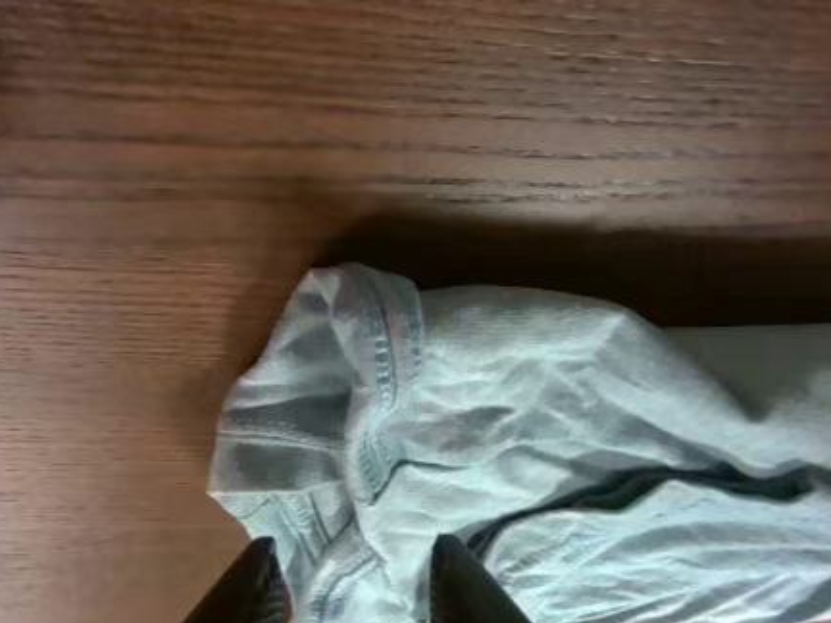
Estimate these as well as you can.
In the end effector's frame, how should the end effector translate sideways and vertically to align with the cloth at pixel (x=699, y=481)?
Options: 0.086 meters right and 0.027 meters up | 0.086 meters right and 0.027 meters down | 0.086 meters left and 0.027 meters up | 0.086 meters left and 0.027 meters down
0.086 meters right and 0.027 meters down
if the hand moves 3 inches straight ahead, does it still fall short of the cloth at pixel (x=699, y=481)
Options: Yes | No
No
